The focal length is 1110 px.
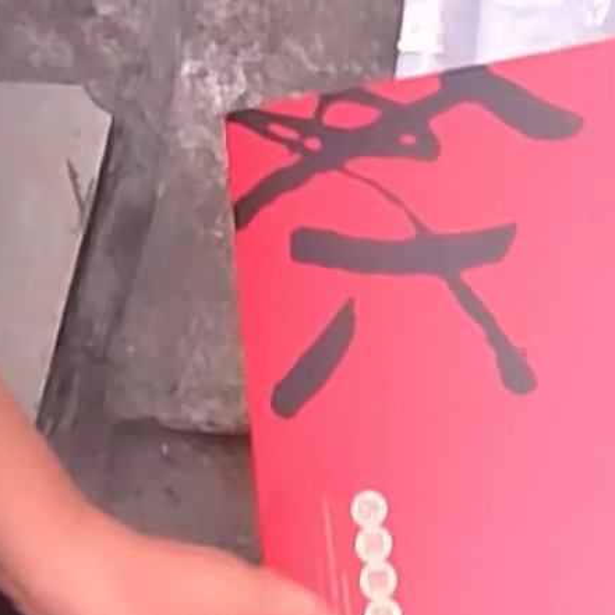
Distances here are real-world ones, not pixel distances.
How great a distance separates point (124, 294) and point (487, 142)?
79.7 cm

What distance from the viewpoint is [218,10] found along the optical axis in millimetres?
1535

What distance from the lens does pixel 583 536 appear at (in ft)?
1.821

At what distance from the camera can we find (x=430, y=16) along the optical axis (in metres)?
0.775

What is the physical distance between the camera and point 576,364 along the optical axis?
583 millimetres

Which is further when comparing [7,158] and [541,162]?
[7,158]

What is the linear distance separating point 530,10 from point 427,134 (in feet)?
1.109

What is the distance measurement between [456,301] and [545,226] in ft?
0.223

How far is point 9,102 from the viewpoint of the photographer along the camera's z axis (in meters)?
1.302

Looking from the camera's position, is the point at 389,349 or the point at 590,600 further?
the point at 389,349

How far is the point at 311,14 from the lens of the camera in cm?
151.3

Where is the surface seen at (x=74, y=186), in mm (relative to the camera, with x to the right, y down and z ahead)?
(-248, -131, 1206)

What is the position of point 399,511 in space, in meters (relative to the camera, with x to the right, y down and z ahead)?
(0.048, 0.106, 0.578)

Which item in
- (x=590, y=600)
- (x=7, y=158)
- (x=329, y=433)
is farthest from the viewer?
(x=7, y=158)

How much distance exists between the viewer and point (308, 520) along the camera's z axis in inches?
23.07

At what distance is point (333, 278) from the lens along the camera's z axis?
24.62 inches

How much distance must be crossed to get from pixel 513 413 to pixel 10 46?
1.013 metres

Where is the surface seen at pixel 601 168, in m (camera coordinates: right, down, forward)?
(0.169, -0.080, 0.622)

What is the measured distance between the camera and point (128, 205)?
1371mm

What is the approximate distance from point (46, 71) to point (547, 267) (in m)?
0.908

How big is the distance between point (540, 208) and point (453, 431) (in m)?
0.137

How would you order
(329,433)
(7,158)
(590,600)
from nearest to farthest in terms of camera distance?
(590,600)
(329,433)
(7,158)
